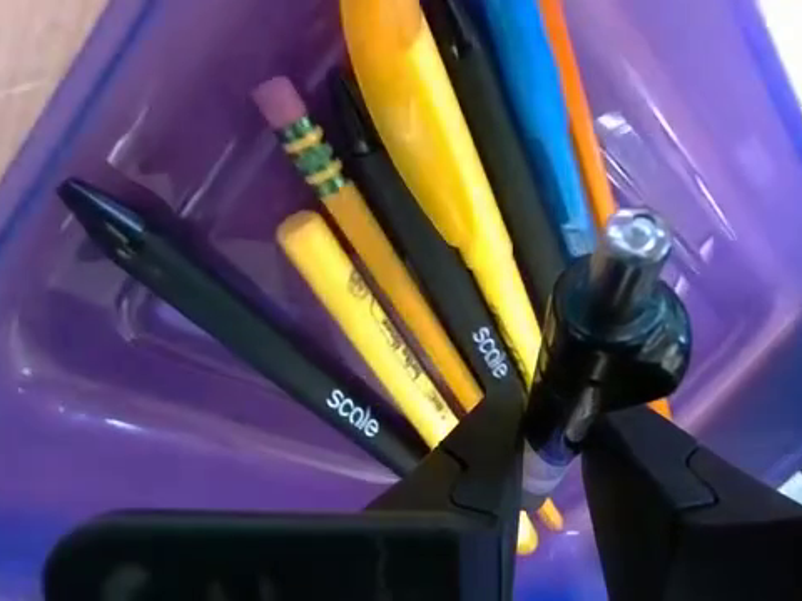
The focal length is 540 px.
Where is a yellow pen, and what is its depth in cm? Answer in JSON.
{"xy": [396, 60], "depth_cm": 8.9}
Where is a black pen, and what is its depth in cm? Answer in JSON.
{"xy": [136, 241], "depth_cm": 9.4}
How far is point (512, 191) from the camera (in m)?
0.112
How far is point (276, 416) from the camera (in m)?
0.136
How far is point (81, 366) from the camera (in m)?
0.109
